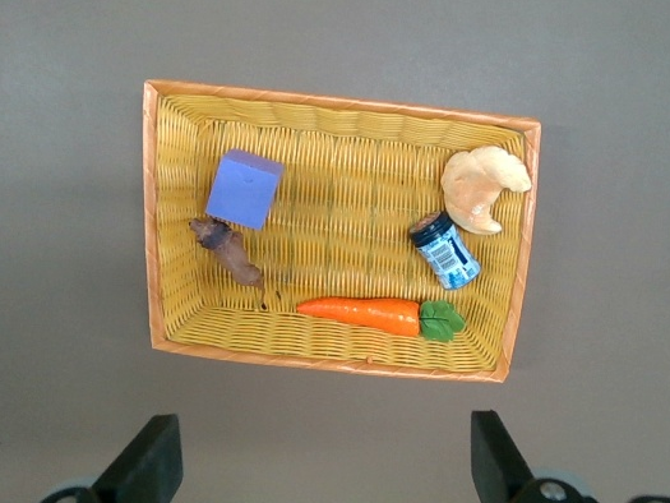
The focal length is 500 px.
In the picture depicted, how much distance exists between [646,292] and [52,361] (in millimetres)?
726

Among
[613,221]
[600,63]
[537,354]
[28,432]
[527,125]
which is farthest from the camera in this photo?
[28,432]

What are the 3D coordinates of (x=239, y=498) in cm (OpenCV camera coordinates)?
(-12.5, 32.3, 65.7)

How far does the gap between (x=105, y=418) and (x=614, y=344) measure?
2.099ft

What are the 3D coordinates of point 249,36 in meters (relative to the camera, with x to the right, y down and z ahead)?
(-0.091, -0.231, 0.527)

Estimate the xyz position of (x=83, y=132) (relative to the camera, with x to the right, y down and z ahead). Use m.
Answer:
(-0.281, -0.134, 0.561)

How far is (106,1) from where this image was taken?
1.730 ft

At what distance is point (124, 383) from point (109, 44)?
15.72 inches

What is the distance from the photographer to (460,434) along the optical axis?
62.1 centimetres

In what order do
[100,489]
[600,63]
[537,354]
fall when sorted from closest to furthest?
[100,489], [600,63], [537,354]

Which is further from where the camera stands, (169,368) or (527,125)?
(169,368)

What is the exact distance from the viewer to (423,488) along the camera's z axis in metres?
0.64

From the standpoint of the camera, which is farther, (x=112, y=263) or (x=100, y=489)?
(x=112, y=263)

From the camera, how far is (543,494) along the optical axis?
102 millimetres

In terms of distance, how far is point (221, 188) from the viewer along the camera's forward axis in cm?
49.6

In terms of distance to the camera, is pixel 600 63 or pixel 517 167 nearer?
pixel 517 167

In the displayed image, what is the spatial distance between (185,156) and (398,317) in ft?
0.95

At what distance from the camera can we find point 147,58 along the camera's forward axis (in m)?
0.54

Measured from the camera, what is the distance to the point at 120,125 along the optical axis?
1.827 ft

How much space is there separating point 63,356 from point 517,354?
21.94 inches

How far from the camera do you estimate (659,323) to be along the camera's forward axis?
575 millimetres

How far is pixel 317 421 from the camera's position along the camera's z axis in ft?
2.06

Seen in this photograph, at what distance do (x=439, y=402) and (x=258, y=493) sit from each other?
266 millimetres
